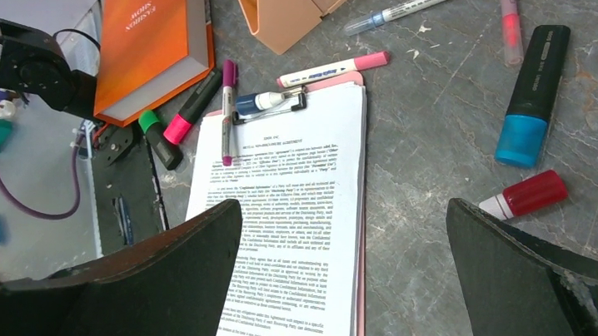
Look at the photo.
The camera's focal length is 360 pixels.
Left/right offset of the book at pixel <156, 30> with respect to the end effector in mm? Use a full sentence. Seen from the wrist camera, the book at pixel <156, 30> is offset from the fingertips by 246 mm to the left.
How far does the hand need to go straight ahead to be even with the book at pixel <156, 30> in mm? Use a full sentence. Depth-wise, along the approach, the book at pixel <156, 30> lies in front of the fingers by 346 mm.
